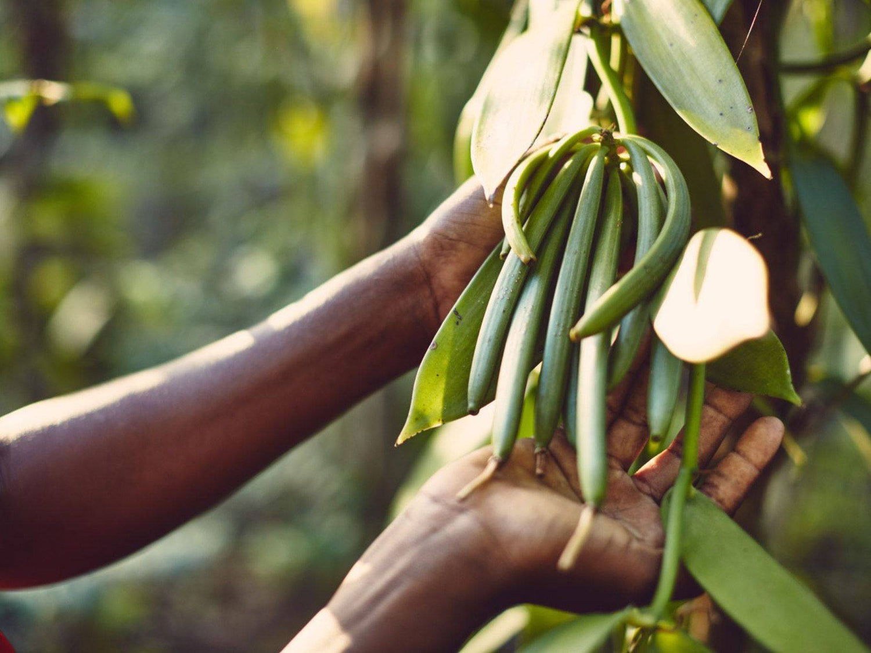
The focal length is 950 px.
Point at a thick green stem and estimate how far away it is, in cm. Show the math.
Location: (680, 492)
Opposite edges: (659, 617), (703, 363)
Size in the image = sqrt((703 - 659)**2 + (617 - 363)**2) = 258 px
Real size ~ 10.9 cm
Distance = focal length * real size / size in the image = 950 * 10.9 / 258 = 40.1 cm
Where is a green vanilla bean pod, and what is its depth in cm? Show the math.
Location: (595, 379)
Opposite edges: (571, 567), (612, 173)
Size in the image = sqrt((612 - 571)**2 + (567 - 173)**2) = 396 px
Real size ~ 16.0 cm
Distance = focal length * real size / size in the image = 950 * 16.0 / 396 = 38.4 cm
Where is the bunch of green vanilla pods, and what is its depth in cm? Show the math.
Location: (578, 292)
Opposite edges: (538, 464), (611, 135)
Size in the image = sqrt((611 - 538)**2 + (464 - 135)**2) = 337 px
Real size ~ 14.8 cm
Distance = focal length * real size / size in the image = 950 * 14.8 / 337 = 41.7 cm
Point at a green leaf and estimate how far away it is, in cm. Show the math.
Location: (450, 357)
Opposite edges: (402, 442), (499, 245)
Size in the image = sqrt((499 - 402)**2 + (442 - 245)**2) = 220 px
Real size ~ 10.4 cm
Distance = focal length * real size / size in the image = 950 * 10.4 / 220 = 44.9 cm
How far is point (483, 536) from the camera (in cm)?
42.0
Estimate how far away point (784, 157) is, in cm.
56.0
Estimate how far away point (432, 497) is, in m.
0.440
